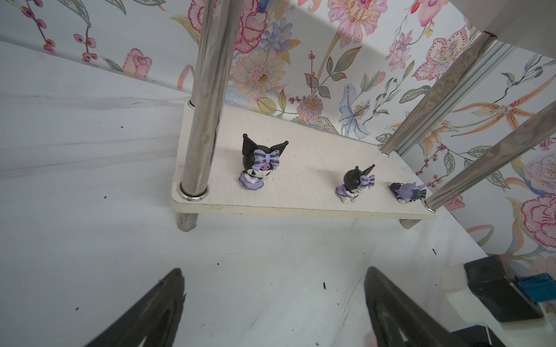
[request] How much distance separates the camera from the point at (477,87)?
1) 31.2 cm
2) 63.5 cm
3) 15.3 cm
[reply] 2)
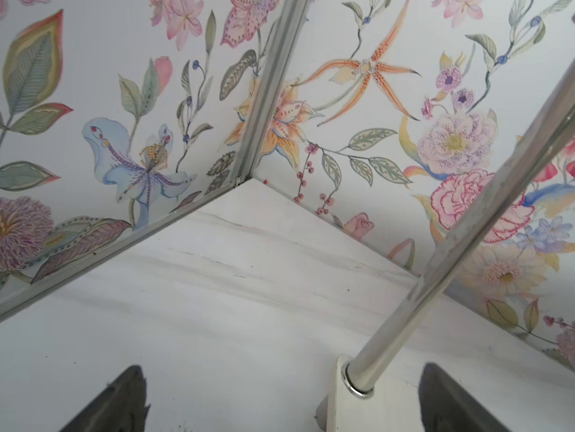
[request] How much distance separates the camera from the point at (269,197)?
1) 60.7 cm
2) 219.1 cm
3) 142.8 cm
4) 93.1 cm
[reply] 1)
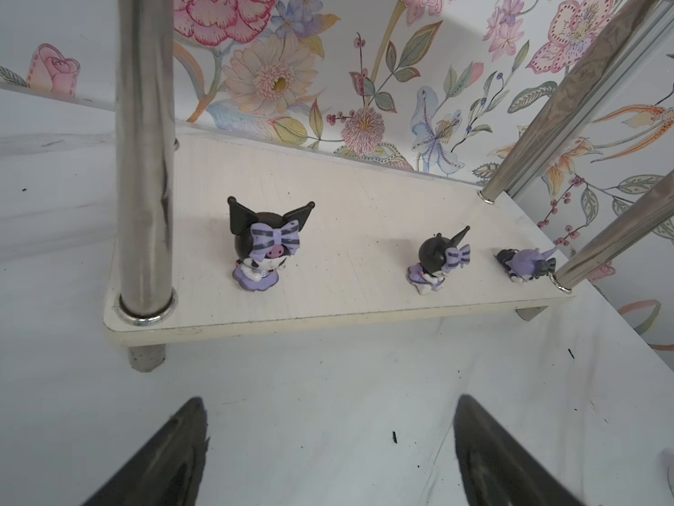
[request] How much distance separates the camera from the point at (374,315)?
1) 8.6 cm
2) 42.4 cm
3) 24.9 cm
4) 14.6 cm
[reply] 3)
